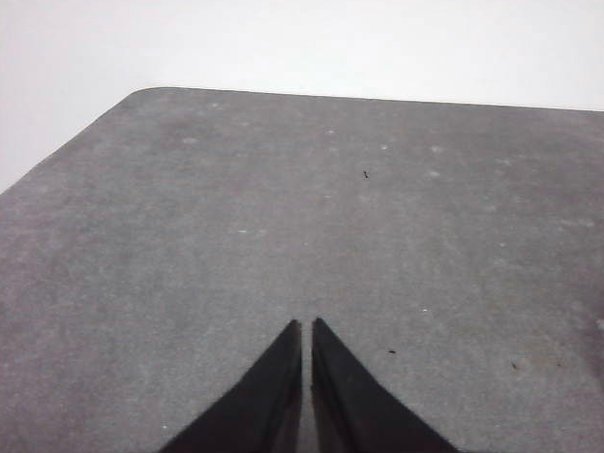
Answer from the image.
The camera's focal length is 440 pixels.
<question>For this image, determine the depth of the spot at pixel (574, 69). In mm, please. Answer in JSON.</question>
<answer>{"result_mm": 679}</answer>
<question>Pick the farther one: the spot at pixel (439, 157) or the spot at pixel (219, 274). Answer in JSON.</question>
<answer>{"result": "spot at pixel (439, 157)"}</answer>
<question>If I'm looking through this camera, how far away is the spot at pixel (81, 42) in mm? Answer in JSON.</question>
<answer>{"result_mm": 672}</answer>
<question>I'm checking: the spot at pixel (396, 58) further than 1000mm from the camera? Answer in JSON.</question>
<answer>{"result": false}</answer>
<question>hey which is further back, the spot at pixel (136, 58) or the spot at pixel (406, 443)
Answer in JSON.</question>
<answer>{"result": "spot at pixel (136, 58)"}</answer>
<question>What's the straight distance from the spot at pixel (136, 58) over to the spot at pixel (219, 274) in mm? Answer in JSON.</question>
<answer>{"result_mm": 503}</answer>
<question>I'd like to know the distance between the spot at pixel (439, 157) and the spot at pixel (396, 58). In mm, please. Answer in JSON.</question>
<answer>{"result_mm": 233}</answer>
